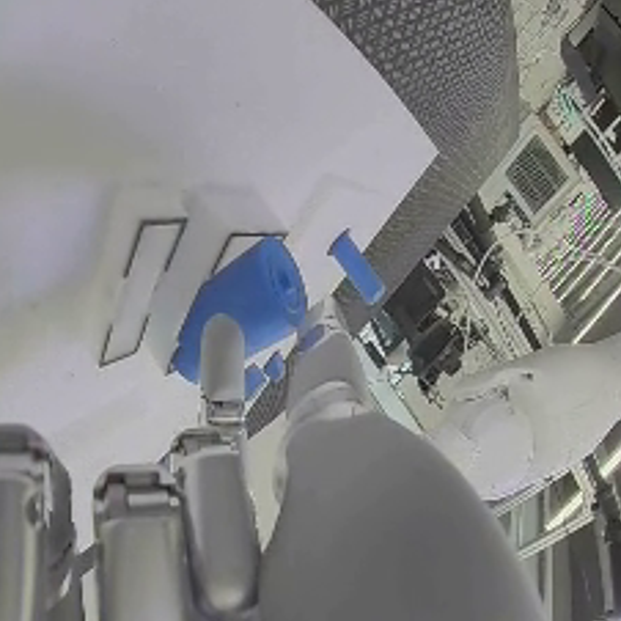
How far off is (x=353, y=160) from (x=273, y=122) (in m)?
0.08

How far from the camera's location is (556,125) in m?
2.76

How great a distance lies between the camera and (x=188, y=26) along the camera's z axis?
8.6 cm

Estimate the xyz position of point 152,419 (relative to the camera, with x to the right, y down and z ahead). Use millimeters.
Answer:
(-101, 52, 216)

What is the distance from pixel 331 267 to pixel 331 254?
43 mm

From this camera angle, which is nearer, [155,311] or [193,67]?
[193,67]

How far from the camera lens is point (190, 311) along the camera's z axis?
14.5 cm

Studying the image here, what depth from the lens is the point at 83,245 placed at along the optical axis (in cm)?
10.1

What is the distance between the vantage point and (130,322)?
0.12 m

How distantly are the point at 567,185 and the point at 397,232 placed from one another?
2.55m

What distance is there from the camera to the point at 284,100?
133 millimetres

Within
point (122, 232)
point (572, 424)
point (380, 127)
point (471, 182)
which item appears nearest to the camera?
point (122, 232)

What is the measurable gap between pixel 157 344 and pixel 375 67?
13.8cm

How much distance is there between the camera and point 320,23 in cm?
12.0

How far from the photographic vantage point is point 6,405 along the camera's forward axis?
0.10 meters

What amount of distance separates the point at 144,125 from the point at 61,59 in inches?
1.19

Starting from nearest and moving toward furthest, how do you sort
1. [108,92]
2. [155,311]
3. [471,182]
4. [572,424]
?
[108,92] → [155,311] → [572,424] → [471,182]

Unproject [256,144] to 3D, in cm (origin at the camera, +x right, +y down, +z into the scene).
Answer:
(-2.0, -5.1, 13.8)

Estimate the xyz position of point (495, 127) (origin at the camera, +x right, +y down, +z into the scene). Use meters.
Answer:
(0.218, -0.185, 0.408)

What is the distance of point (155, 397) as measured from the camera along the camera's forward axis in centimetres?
20.1

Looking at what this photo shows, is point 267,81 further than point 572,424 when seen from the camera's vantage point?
No

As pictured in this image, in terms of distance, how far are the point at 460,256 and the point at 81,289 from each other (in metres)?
0.80
